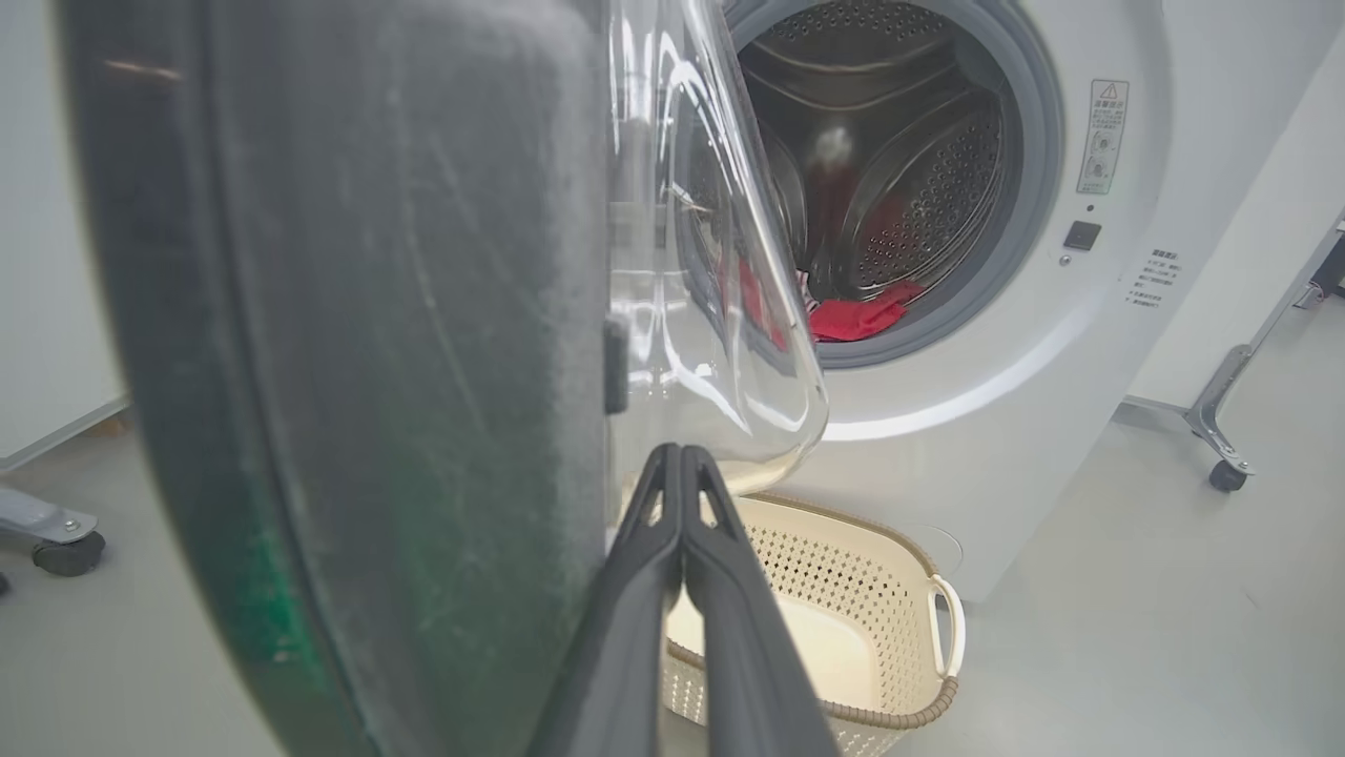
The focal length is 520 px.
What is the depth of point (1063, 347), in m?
0.433
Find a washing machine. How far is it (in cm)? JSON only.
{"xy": [1020, 145], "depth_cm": 37.9}
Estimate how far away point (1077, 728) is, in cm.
53.7
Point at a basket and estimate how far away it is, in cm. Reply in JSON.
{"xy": [856, 581], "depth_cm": 58.8}
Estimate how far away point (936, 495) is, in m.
0.544
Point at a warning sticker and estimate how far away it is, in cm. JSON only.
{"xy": [1109, 90], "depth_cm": 34.9}
